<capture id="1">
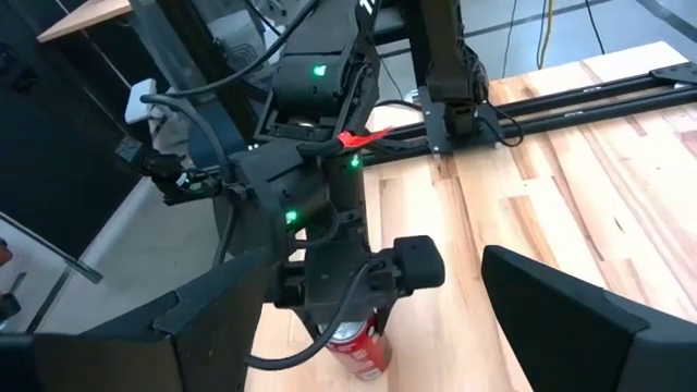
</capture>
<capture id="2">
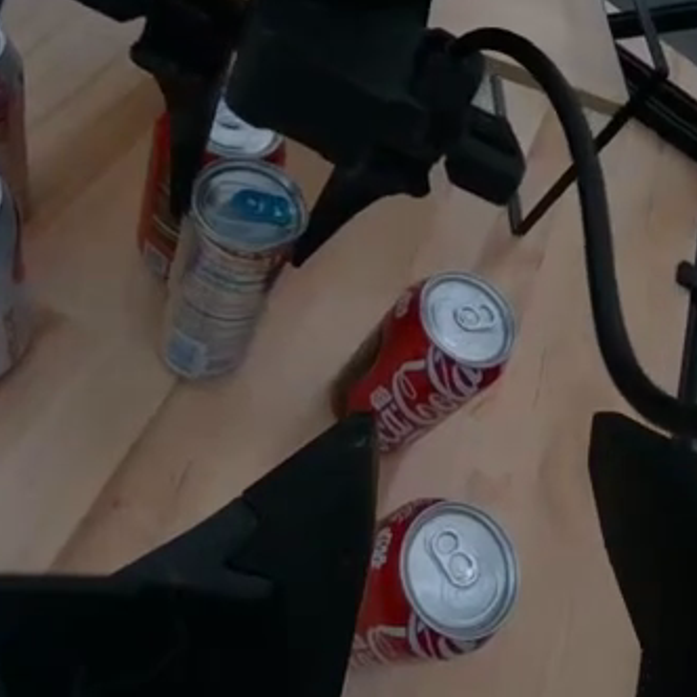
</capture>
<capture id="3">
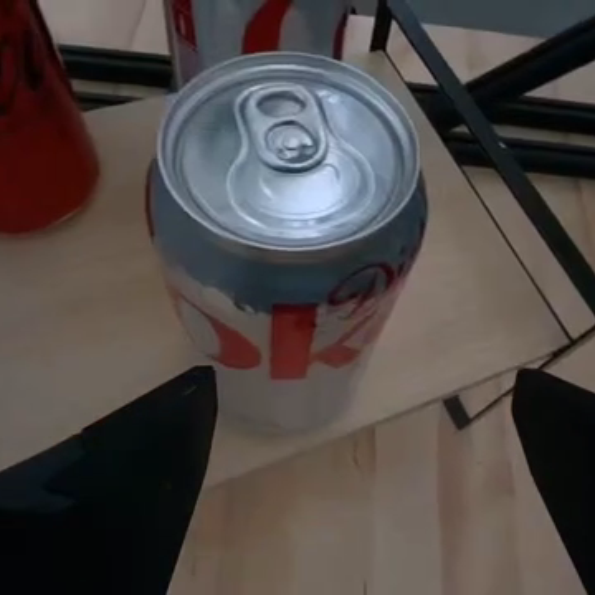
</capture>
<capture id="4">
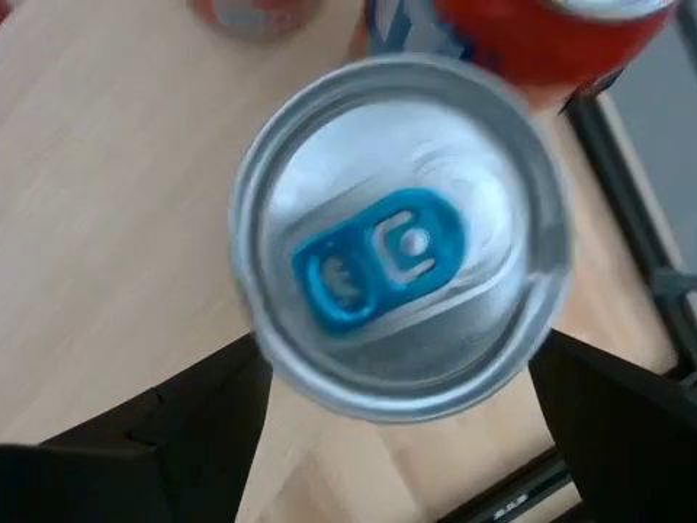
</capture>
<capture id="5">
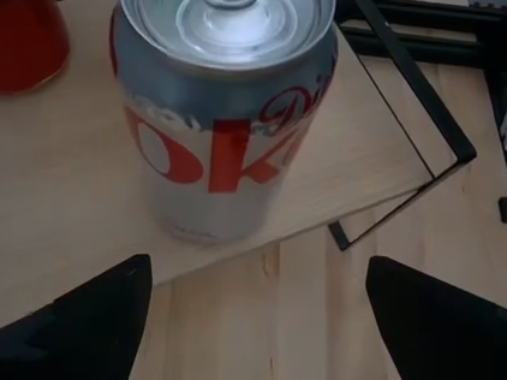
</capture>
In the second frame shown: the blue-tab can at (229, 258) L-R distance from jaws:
9.4 cm left
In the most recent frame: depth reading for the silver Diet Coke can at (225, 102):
9.2 cm
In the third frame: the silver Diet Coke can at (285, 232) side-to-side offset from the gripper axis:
1.7 cm left
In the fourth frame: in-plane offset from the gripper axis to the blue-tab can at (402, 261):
0.4 cm left and 2.9 cm up
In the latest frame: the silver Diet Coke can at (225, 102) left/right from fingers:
1.1 cm left
